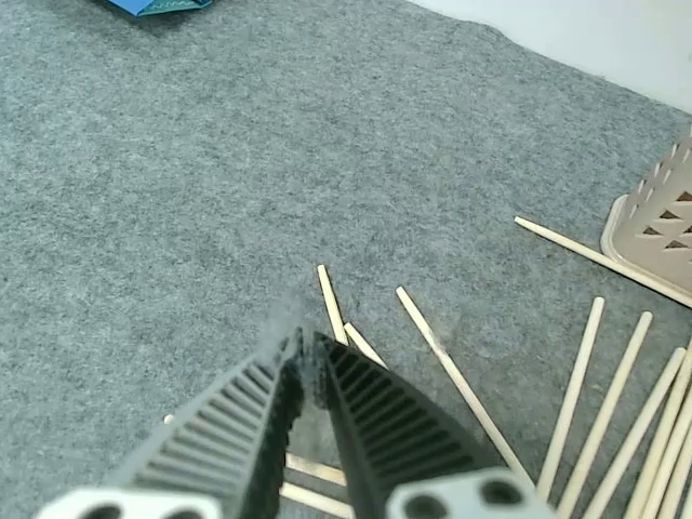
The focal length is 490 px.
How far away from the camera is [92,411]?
22.5cm

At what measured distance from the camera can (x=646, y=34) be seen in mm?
395

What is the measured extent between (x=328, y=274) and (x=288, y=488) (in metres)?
0.113

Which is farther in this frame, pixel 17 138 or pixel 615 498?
pixel 17 138

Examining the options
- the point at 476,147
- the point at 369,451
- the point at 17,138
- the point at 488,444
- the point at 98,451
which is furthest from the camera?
the point at 476,147

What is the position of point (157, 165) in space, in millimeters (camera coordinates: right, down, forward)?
(-118, -60, 307)

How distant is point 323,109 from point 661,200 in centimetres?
22.4

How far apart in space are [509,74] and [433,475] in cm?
40.5

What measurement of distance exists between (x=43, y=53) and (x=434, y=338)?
13.23 inches

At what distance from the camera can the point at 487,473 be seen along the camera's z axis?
78 millimetres

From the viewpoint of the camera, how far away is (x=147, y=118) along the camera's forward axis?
32.8cm

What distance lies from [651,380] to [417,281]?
0.140m

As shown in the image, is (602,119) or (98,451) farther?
(602,119)

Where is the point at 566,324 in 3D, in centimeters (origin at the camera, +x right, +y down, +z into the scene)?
(12.9, 3.7, 28.5)

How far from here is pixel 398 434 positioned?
92mm

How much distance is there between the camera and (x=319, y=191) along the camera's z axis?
1.028 feet

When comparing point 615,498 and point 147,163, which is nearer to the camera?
point 615,498

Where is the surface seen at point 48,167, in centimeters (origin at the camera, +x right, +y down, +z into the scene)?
(-17.9, -5.7, 29.5)

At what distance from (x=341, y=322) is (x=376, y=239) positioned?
0.206 ft

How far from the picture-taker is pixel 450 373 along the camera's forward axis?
0.255m

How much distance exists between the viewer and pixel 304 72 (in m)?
0.377

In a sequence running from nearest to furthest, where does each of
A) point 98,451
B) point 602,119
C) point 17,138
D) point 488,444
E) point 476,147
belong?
point 98,451
point 488,444
point 17,138
point 476,147
point 602,119

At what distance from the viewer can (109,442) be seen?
21.8cm
